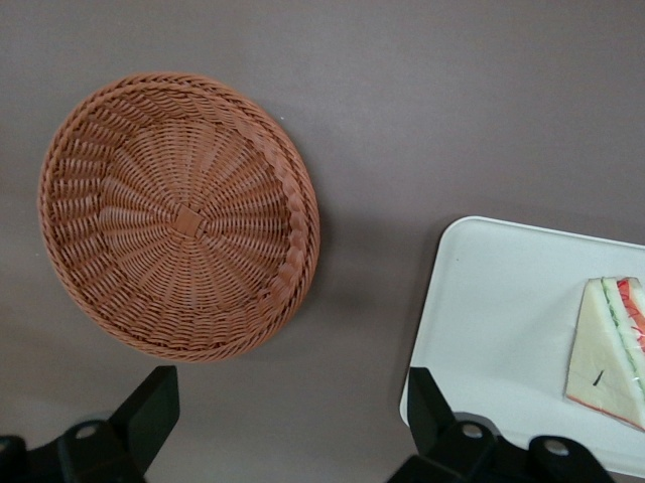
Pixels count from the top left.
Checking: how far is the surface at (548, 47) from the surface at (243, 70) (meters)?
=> 0.297 m
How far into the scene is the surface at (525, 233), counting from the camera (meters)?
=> 0.406 m
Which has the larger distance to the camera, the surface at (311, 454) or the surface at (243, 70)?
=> the surface at (311, 454)
